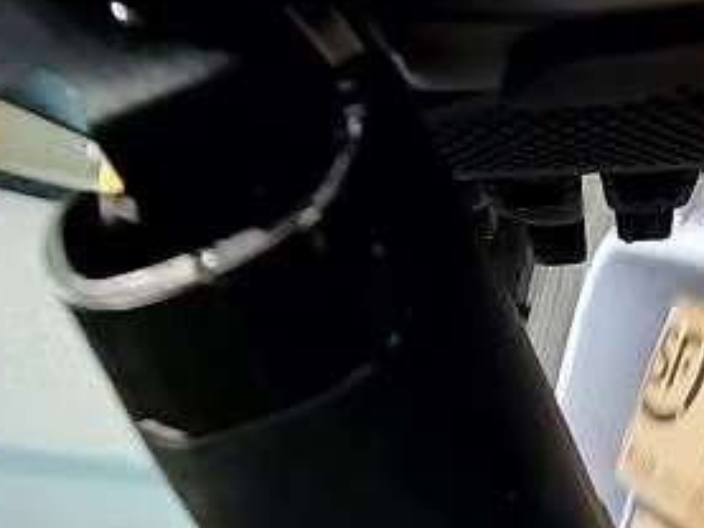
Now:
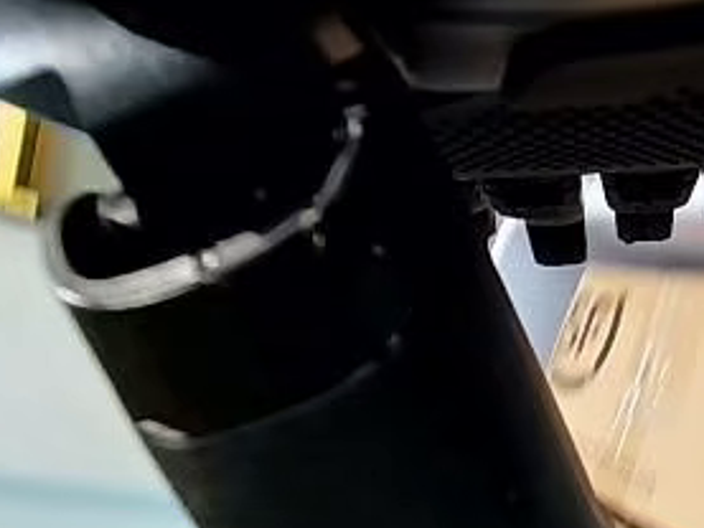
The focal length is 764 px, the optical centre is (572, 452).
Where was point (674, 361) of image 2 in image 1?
out of view
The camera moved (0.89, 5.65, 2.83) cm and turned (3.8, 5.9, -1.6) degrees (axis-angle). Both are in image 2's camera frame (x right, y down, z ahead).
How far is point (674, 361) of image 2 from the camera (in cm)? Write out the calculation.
Match in image 1: out of view, so can't triangulate
Estimated depth ≈ 44.8 cm
